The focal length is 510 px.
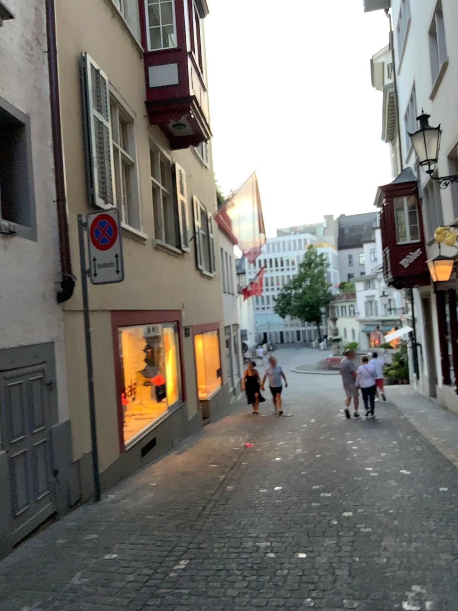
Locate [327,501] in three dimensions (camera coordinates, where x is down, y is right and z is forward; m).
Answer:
(1.94, 0.95, 4.92)

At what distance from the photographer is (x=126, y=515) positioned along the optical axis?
4.91 meters

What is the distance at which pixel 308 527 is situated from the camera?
14.0ft

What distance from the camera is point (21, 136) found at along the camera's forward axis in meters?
4.39

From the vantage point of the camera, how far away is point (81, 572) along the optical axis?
360 cm

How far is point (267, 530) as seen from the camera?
4.27 m

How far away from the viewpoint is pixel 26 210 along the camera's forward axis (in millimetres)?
4453

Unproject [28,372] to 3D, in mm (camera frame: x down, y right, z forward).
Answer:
(649, -1761, 4527)

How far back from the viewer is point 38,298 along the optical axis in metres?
4.66

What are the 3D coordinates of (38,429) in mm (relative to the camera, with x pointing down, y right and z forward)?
(1194, -1734, 4680)

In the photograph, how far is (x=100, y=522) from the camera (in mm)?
4727

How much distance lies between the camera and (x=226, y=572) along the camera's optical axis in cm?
348

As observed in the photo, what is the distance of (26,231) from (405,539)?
13.1 ft

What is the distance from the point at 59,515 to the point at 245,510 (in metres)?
1.82
